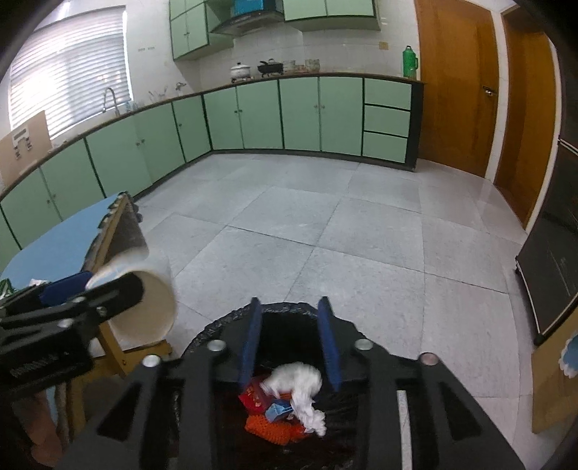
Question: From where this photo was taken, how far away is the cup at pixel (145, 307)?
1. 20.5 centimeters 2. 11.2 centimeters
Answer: 2

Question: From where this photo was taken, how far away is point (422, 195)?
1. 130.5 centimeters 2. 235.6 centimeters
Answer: 1

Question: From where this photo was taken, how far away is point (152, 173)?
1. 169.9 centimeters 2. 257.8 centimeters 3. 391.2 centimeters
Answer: 1

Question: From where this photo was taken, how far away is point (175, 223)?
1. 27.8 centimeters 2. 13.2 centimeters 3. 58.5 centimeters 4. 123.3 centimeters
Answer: 4

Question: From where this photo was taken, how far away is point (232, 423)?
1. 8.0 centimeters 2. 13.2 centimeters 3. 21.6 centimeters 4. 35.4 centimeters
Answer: 4

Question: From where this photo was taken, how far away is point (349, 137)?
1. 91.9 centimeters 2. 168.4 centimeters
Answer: 2

